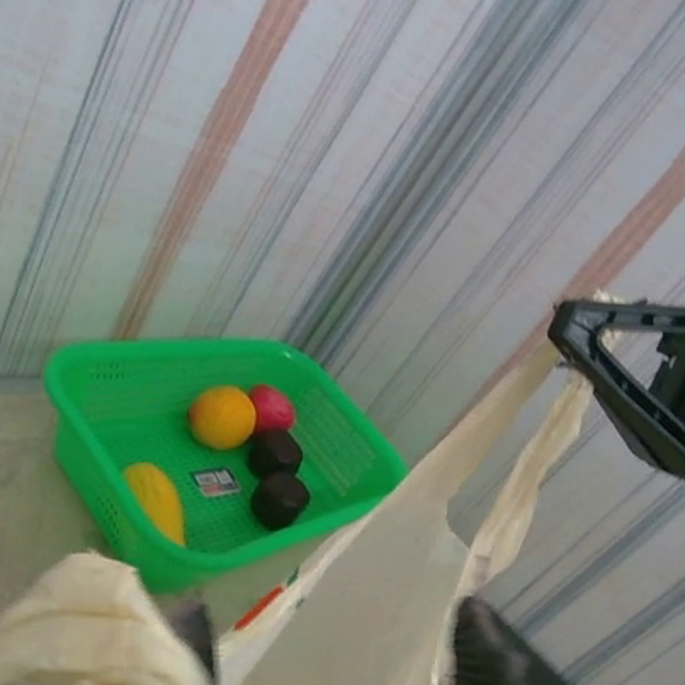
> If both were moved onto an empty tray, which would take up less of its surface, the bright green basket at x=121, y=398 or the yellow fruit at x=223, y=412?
the yellow fruit
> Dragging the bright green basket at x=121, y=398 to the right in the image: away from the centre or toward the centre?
toward the centre
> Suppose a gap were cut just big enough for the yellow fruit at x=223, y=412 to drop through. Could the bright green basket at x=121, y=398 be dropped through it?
no
